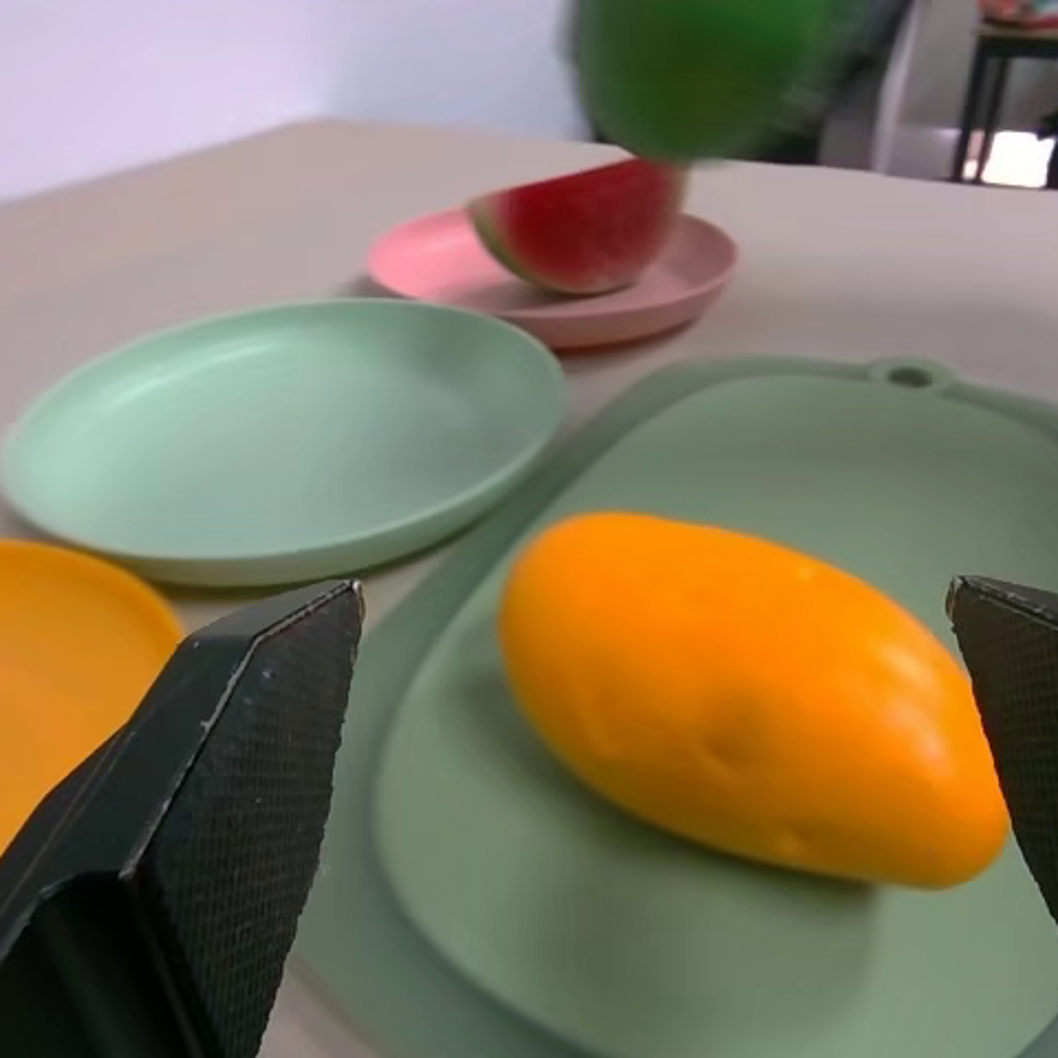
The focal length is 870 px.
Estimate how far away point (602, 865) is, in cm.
17.3
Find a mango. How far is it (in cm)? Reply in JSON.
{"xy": [754, 691], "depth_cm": 14.8}
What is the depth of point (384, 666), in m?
0.222
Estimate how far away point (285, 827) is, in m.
0.076
